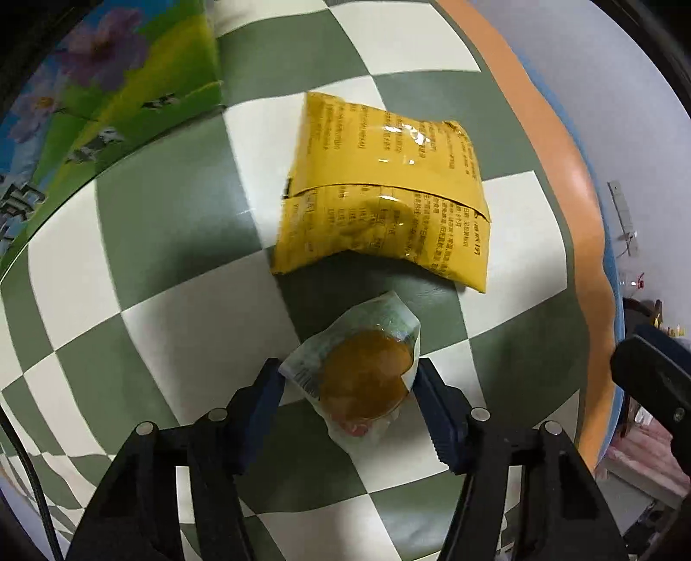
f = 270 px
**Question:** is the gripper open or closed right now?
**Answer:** partly open, around a small packet

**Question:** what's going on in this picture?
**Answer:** a black gripper is at a small clear-and-brown packet on a green and white checkered surface, with a yellow packet and part of a colorful printed box nearby.

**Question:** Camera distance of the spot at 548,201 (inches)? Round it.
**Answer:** 5 inches.

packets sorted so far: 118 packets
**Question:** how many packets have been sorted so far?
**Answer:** 118 packets

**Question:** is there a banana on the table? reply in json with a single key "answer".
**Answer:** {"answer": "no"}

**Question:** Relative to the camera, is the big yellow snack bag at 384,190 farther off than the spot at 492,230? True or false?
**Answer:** false

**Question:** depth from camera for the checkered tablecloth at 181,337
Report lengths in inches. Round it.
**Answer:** It's roughly 4 inches from the lens.

